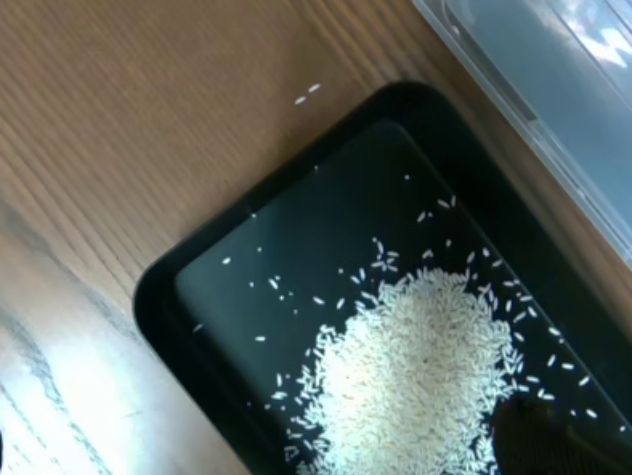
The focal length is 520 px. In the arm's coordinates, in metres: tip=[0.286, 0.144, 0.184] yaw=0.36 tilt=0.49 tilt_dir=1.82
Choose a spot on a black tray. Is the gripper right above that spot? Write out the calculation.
Black tray: pixel (397, 159)
Spot straight below the gripper: (219, 312)
Gap right in the image ≈ 0.097 m
Gap up in the image ≈ 0.085 m
Image right, in the arm's axes = (cos(yaw), sin(yaw)) = (cos(0.36), sin(0.36)) = (0.936, 0.352)
Image up, in the arm's axes = (-sin(yaw), cos(yaw)) = (-0.352, 0.936)
Move = gap right · image right + gap up · image up = 0.097 · (0.936, 0.352) + 0.085 · (-0.352, 0.936) = (0.061, 0.114) m
Goal = tip + move = (0.286, 0.144) + (0.061, 0.114) = (0.347, 0.258) m
Distance to move = √(0.061² + 0.114²) = 0.129 m
Lined up (within 0.02 m)? 0.129 ≥ 0.02, so no
